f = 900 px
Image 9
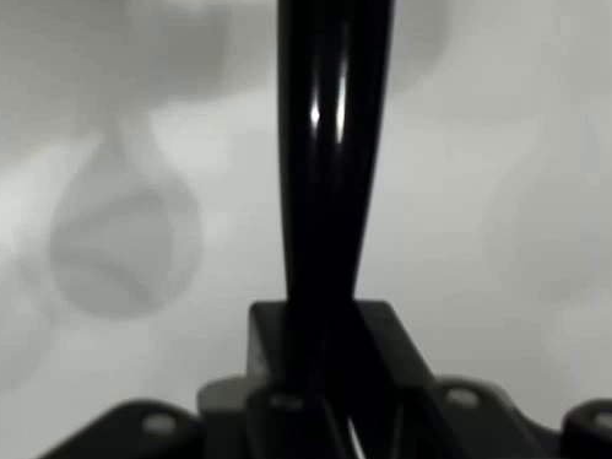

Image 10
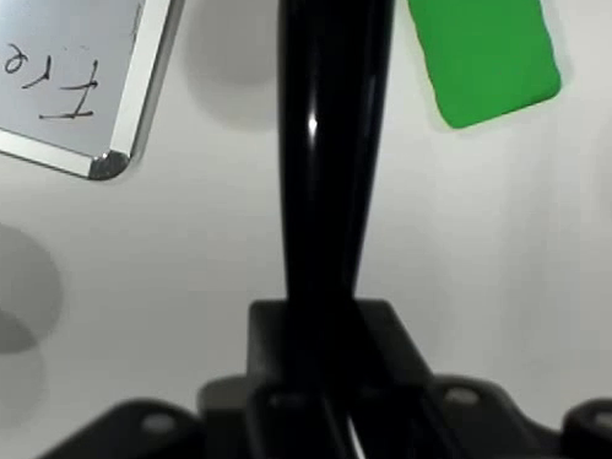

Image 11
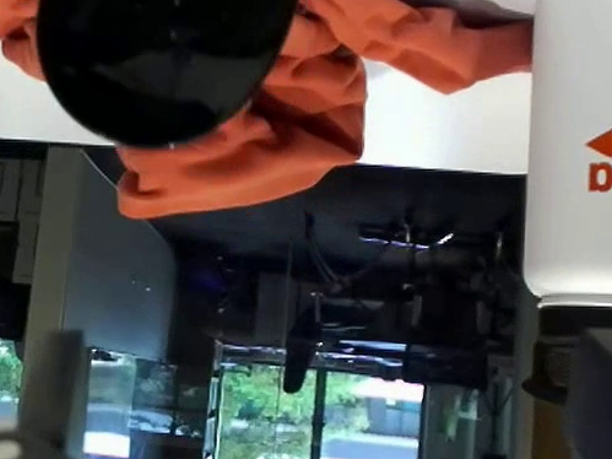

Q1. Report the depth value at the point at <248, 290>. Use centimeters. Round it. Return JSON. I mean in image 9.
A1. {"value_cm": 39}

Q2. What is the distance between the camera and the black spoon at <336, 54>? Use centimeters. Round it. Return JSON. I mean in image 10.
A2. {"value_cm": 15}

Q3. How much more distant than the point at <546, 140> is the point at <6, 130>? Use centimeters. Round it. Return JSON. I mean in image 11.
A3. {"value_cm": 40}

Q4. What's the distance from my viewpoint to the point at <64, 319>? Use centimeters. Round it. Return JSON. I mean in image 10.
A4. {"value_cm": 51}

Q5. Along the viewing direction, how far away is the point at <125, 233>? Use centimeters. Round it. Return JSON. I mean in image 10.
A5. {"value_cm": 49}

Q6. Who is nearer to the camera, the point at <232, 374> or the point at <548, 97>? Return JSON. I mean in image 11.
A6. {"value": "point at <548, 97>"}

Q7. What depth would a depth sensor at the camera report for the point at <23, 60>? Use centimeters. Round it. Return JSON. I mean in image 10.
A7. {"value_cm": 45}

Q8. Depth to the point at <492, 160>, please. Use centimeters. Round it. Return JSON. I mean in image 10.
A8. {"value_cm": 48}

